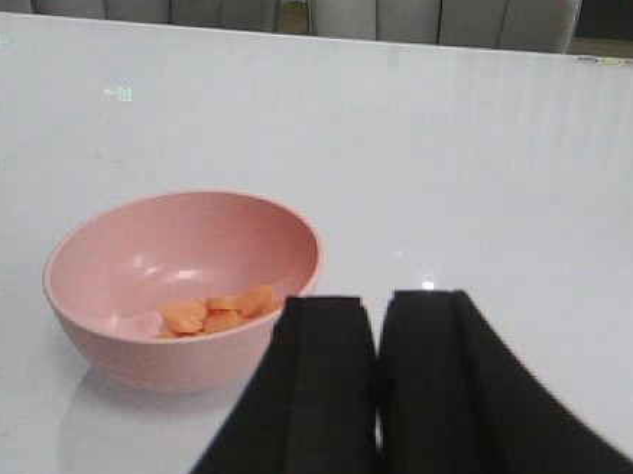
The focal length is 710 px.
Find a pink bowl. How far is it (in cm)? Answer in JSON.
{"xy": [156, 250], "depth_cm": 41.6}
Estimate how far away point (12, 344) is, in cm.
38.0
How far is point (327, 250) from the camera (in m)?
0.48
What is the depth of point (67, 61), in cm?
79.0
